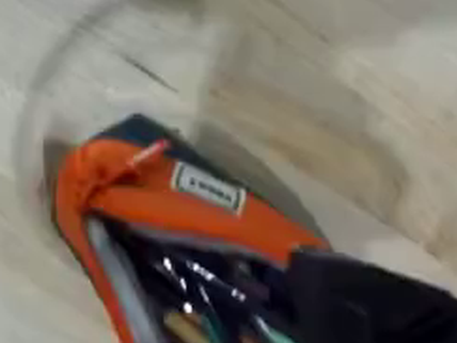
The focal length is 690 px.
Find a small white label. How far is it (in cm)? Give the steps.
Position in the image: (196, 181)
Edges: (173, 173), (243, 201)
Size in pixels = √((243 - 173)² + (201 - 173)²) = 75 px
Physical size ≈ 3.6 cm
Distance = focal length × physical size / size in pixels = 690 × 3.6 / 75 = 33.1 cm
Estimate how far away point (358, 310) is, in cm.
15.0
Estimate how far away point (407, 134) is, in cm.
36.4
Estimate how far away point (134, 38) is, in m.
0.36
